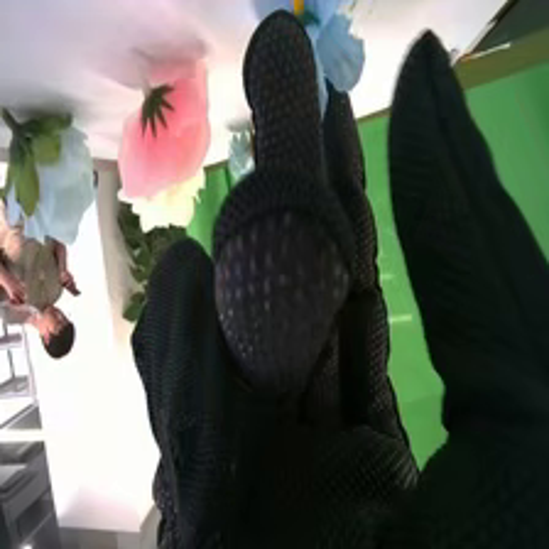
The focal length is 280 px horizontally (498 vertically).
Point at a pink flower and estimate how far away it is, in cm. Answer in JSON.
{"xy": [165, 143], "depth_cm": 12.7}
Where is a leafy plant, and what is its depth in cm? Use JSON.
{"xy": [145, 251], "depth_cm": 276.5}
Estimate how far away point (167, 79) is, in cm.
14.9
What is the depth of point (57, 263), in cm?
215.0
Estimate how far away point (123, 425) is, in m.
2.78
